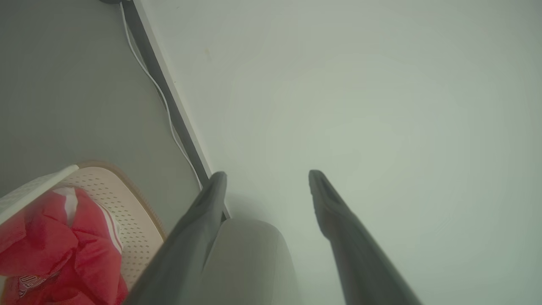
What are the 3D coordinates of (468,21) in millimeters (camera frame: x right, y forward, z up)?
(459, 455, 330)

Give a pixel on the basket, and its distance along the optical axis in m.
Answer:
(127, 203), 0.402 m

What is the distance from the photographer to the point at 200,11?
0.542 m

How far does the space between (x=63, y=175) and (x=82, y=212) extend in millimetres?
149

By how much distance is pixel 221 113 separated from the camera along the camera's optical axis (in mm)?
696

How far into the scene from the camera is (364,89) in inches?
22.86

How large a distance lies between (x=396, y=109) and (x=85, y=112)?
0.797 metres

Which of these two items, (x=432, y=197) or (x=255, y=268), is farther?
(x=432, y=197)

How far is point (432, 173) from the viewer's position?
26.64 inches

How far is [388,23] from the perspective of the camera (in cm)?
49.0

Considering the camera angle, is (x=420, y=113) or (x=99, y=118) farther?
(x=420, y=113)

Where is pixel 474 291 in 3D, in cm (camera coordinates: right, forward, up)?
(98.2, 94.9, -63.6)

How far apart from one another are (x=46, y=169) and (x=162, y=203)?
1.044 ft

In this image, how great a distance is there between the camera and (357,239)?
0.068 meters

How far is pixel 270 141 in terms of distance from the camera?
722 millimetres

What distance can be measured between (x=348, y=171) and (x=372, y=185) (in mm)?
110

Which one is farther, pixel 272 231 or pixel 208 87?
pixel 272 231

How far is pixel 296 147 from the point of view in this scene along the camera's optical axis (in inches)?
28.21
